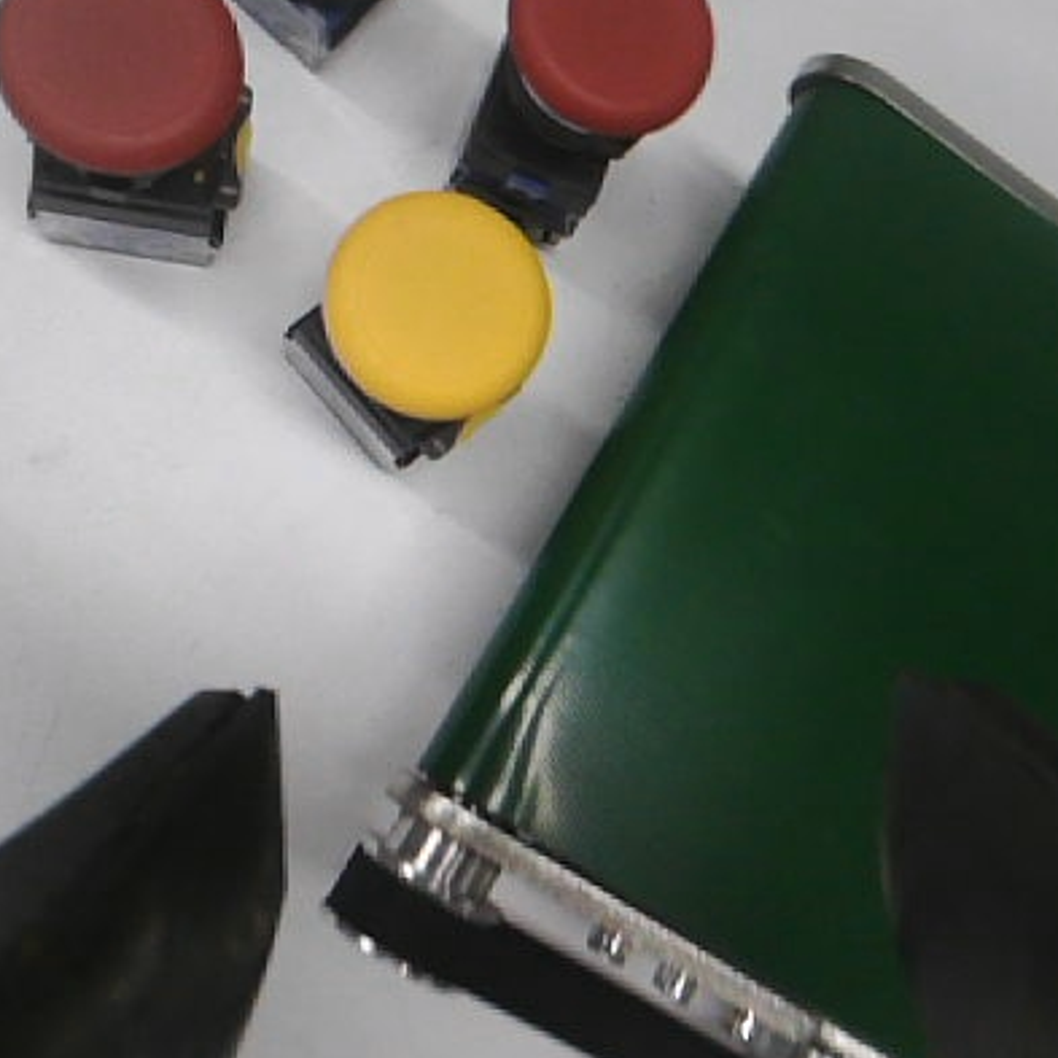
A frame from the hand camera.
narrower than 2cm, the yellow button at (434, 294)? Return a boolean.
false
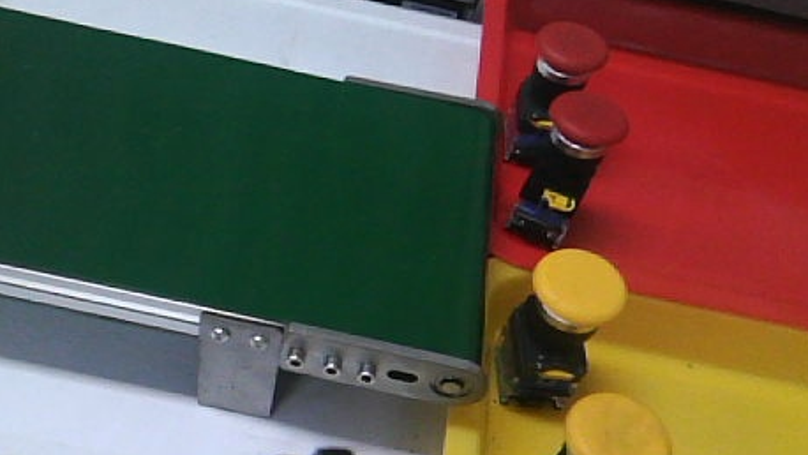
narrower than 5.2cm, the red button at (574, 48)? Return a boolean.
true
